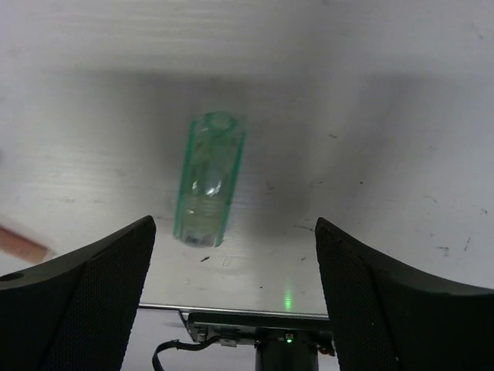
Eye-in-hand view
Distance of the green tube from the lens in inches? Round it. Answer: The photo places the green tube at a depth of 5 in.
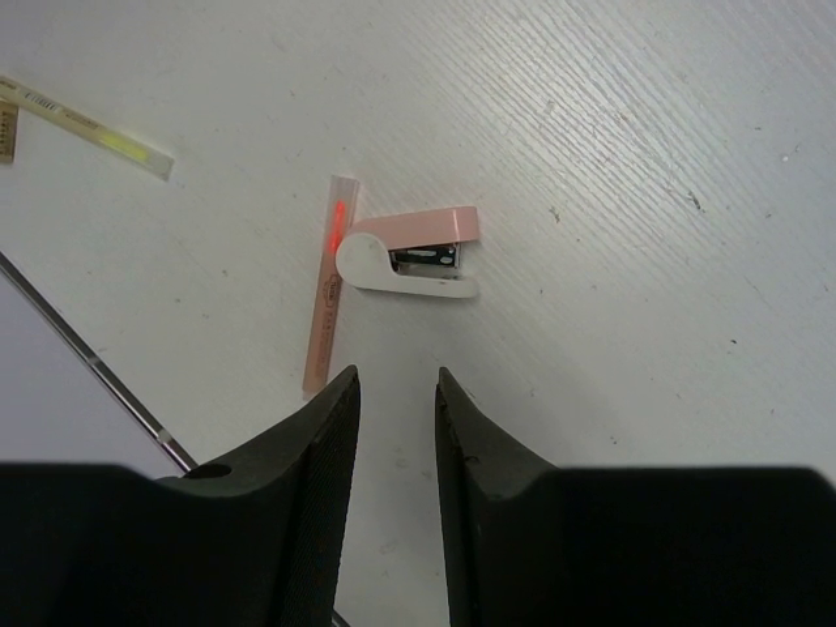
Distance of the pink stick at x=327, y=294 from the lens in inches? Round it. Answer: The photo places the pink stick at x=327, y=294 at a depth of 10 in.
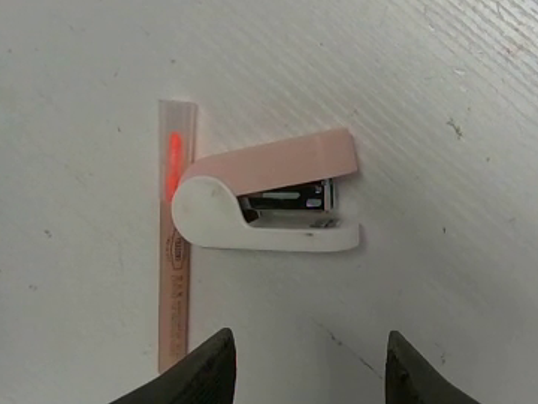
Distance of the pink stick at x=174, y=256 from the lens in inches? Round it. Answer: The photo places the pink stick at x=174, y=256 at a depth of 9 in.
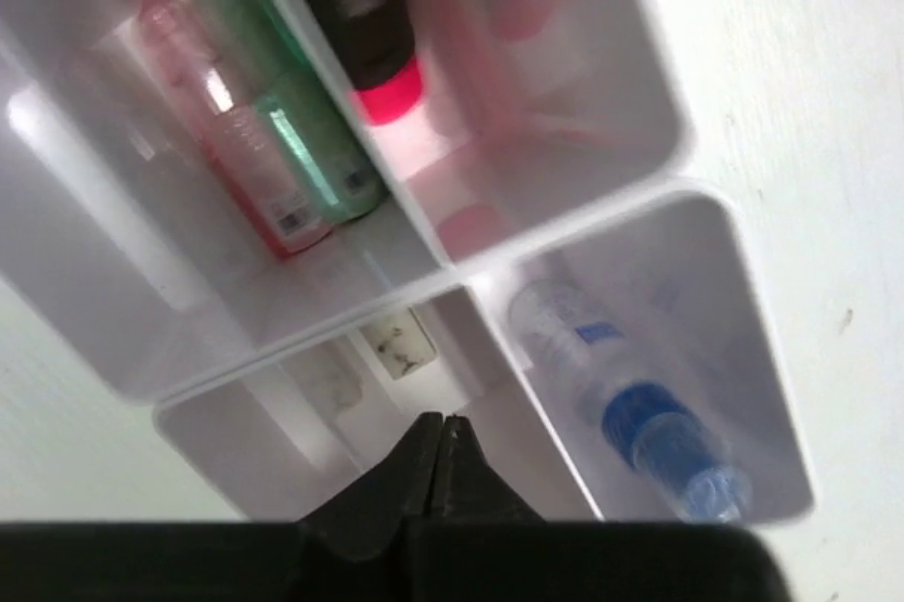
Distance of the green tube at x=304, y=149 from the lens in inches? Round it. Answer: The photo places the green tube at x=304, y=149 at a depth of 7 in.
